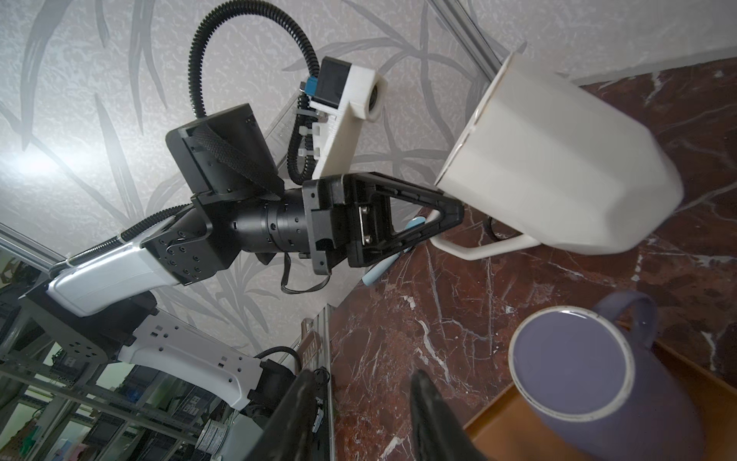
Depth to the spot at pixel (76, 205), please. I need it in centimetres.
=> 61.4 centimetres
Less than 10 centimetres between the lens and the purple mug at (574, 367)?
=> no
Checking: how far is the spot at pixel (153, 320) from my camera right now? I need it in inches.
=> 15.2 inches
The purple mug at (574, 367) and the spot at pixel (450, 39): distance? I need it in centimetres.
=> 68.2 centimetres
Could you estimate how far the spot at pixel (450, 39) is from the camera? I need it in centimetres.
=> 61.6 centimetres
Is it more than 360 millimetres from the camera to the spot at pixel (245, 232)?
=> no
